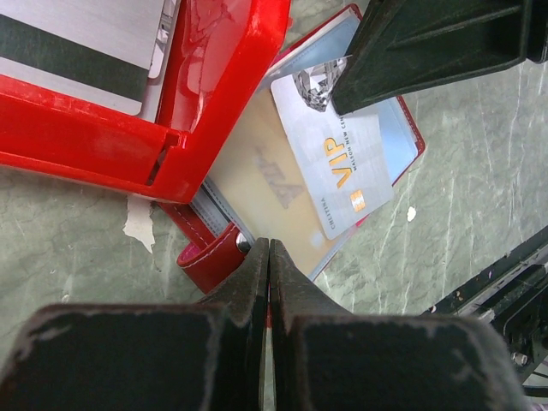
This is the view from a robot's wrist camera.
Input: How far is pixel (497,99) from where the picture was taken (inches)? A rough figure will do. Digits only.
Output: 12
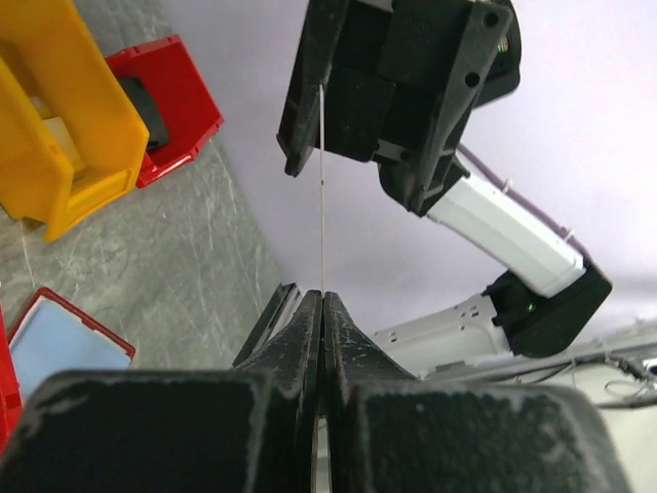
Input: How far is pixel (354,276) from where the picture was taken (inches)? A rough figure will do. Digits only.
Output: 32
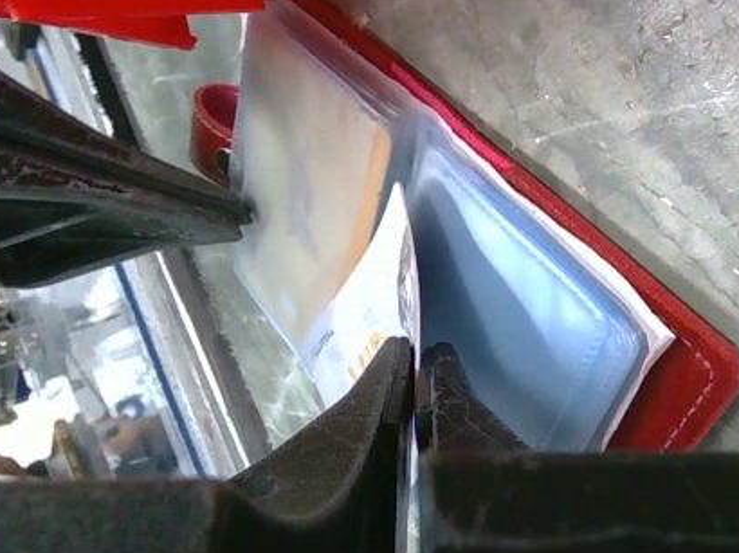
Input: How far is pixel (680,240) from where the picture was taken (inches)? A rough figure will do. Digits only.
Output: 4
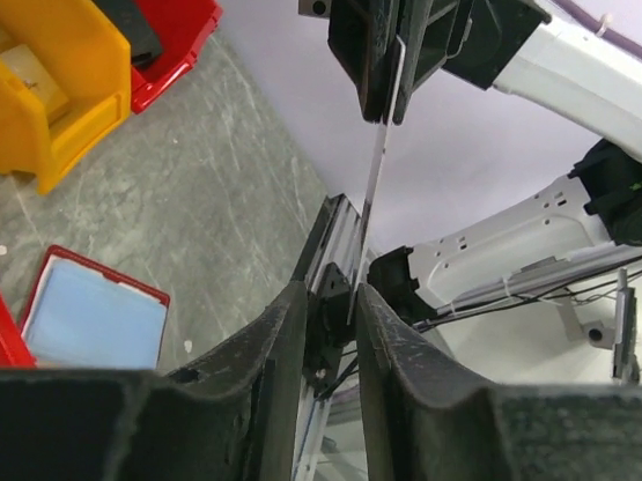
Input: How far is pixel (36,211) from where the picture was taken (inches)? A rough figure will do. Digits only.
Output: 13
